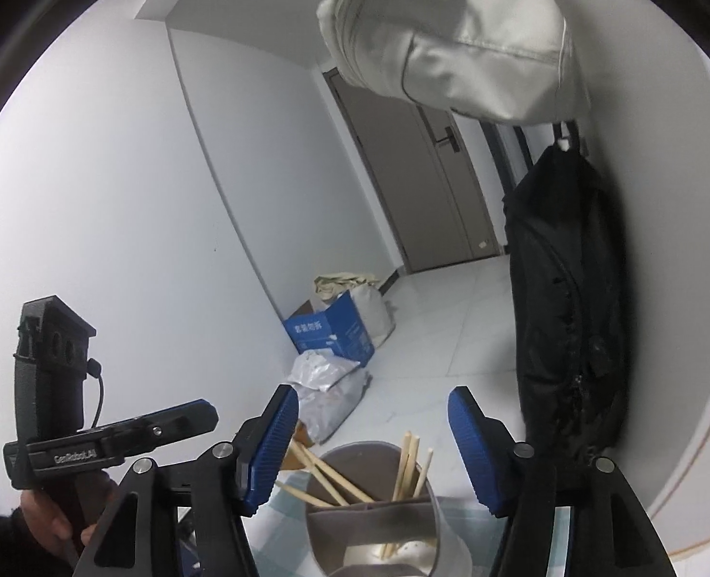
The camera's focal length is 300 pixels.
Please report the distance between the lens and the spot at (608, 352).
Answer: 21.6 cm
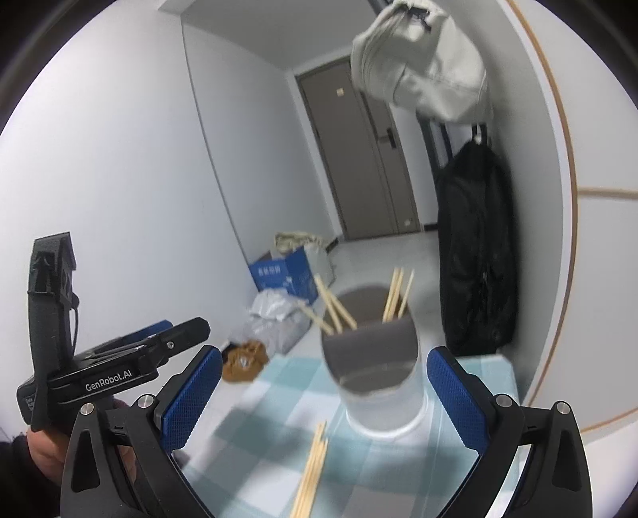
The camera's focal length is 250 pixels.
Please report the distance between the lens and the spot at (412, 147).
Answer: 200.0 cm
